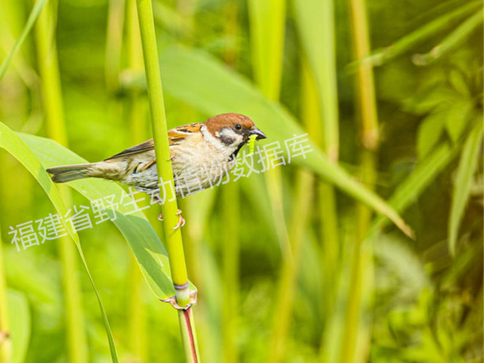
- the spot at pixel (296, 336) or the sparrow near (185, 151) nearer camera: sparrow near (185, 151)
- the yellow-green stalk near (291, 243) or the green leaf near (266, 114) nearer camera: green leaf
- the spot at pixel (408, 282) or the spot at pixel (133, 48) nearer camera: spot at pixel (133, 48)
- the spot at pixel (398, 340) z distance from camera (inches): 30.0
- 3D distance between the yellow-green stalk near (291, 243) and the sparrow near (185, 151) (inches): 12.0
